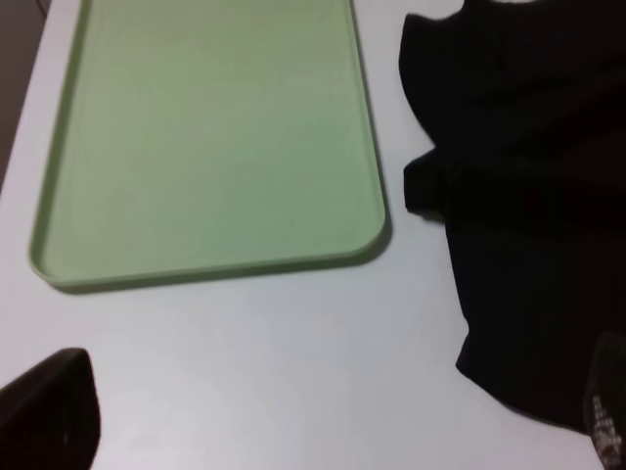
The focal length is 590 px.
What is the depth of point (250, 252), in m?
0.445
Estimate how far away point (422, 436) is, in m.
0.370
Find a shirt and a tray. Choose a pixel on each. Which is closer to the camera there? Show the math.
Shirt: pixel (528, 196), depth ~ 41.5 cm
Tray: pixel (206, 138), depth ~ 50.8 cm
Comparison: 41.5 < 50.8
Closer to the camera: shirt
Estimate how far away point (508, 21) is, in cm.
52.9
